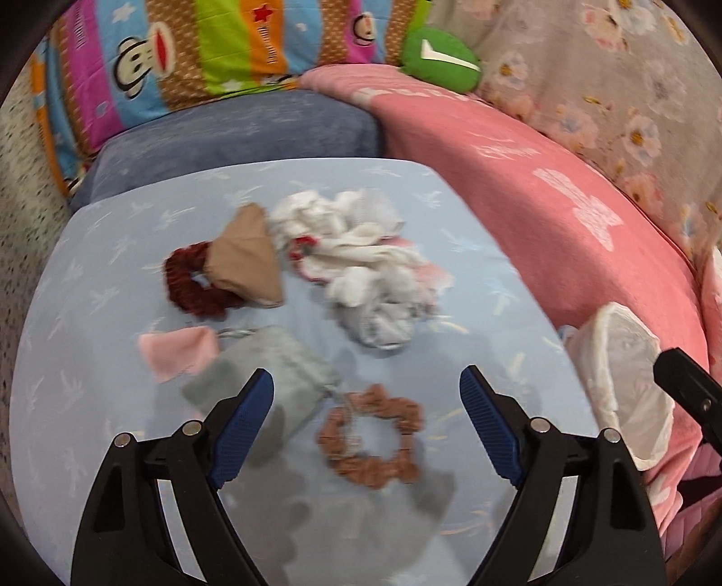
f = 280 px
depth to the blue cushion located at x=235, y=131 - 461 millimeters.
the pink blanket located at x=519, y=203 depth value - 407 millimeters.
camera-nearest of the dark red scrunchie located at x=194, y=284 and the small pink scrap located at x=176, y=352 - The small pink scrap.
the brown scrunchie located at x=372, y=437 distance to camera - 176 millimeters.
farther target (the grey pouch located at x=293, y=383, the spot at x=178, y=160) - The spot at x=178, y=160.
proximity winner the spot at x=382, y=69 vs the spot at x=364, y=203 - The spot at x=364, y=203.
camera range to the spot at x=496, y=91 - 820 millimeters.
